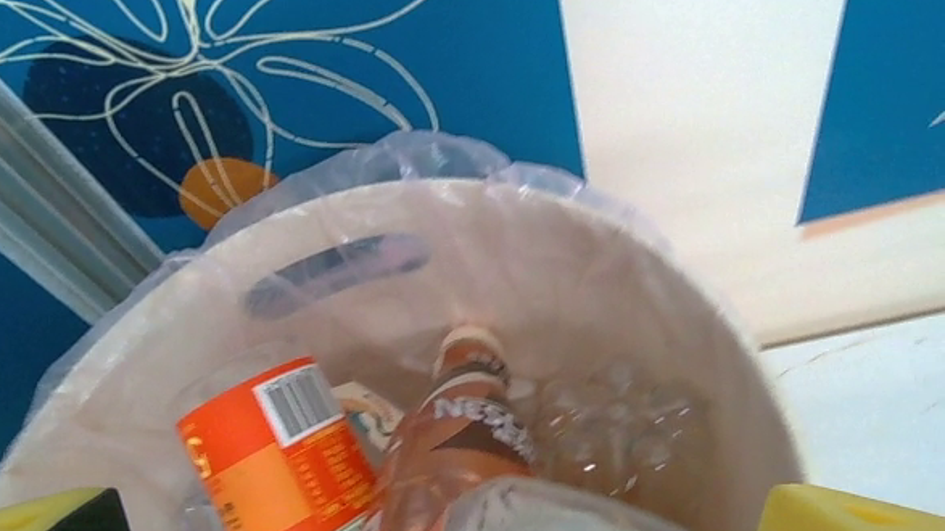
(1) If a plan requires the orange-label bottle near [274, 449] to be right of the gripper in the camera view, is that requirement met?
Solution: no
(2) Measuring x from the photo's centre, increasing to the left, is the orange-label bottle near [274, 449]'s horizontal error positive or negative?
Solution: positive
